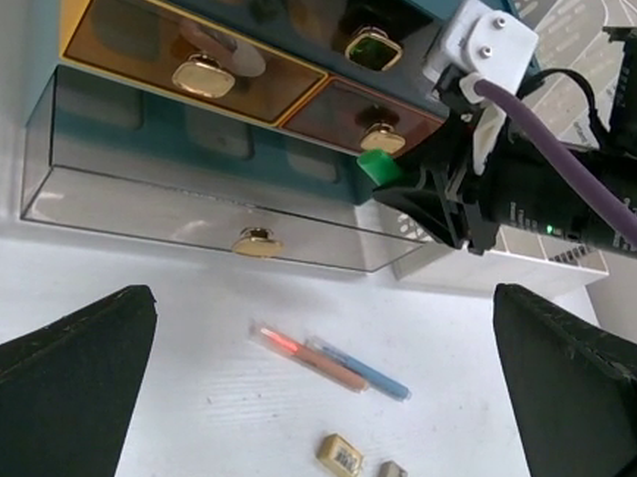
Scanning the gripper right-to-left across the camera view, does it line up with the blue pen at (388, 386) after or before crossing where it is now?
before
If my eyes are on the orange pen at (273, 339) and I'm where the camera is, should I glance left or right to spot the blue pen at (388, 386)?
right
